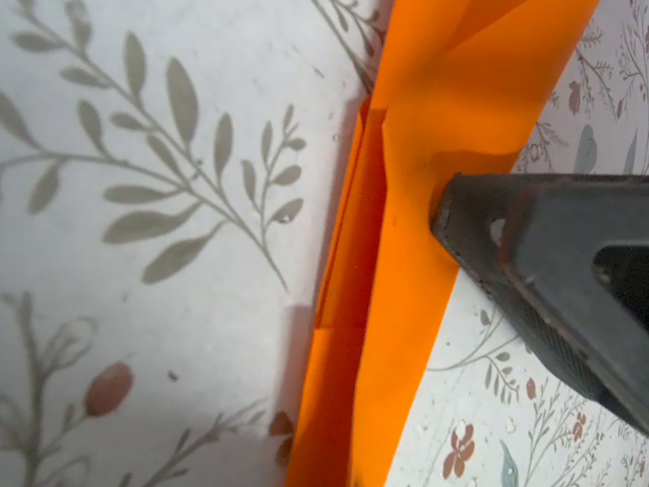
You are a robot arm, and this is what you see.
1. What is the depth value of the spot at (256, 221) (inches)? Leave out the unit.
3.3
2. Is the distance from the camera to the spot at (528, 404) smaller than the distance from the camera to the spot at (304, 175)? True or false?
false
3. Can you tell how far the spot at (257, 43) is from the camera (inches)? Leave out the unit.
3.2
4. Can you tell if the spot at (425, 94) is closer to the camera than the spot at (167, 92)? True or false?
false
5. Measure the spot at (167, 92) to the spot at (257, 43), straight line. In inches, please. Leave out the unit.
0.8
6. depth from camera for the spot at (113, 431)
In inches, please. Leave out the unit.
2.7
